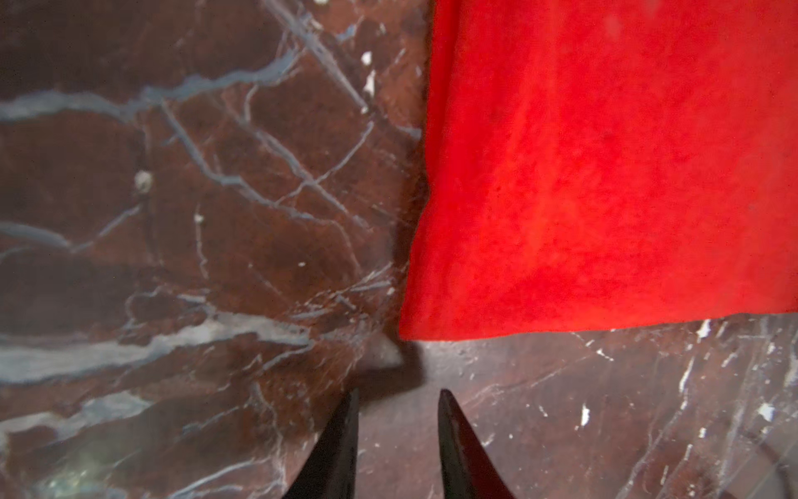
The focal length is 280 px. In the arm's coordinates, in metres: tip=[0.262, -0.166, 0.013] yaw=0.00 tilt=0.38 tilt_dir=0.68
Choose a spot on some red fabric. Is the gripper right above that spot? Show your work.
Red fabric: pixel (611, 210)
Going straight down, the gripper lands at: (389, 395)
Error right in the picture ~ 0.080 m
Error up in the picture ~ 0.060 m
Picture right, in the arm's axes = (cos(yaw), sin(yaw)) = (cos(0.00), sin(0.00)) = (1.000, 0.000)
Picture up, in the arm's axes = (-sin(yaw), cos(yaw)) = (0.000, 1.000)
Move = error right * picture right + error up * picture up = 0.080 * (1.000, 0.000) + 0.060 * (0.000, 1.000) = (0.080, 0.060) m
Target = tip + move = (0.262, -0.166) + (0.080, 0.060) = (0.342, -0.106) m
Distance to move = sqrt(0.080**2 + 0.060**2) = 0.100 m
Lined up (within 0.02 m)? 0.100 >= 0.02, so no
